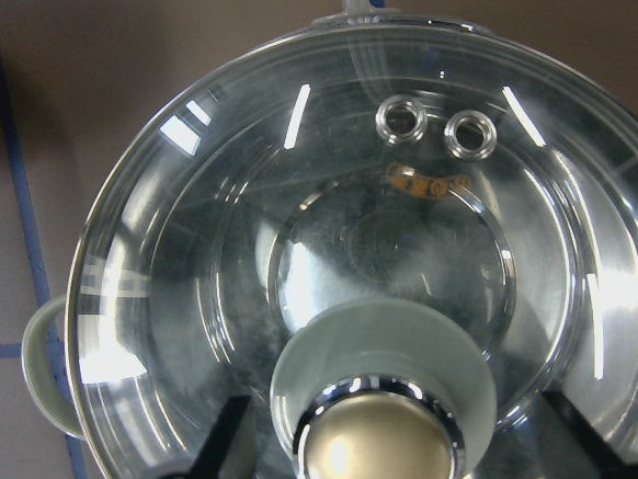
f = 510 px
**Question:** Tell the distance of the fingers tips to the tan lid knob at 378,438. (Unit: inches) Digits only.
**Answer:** 1

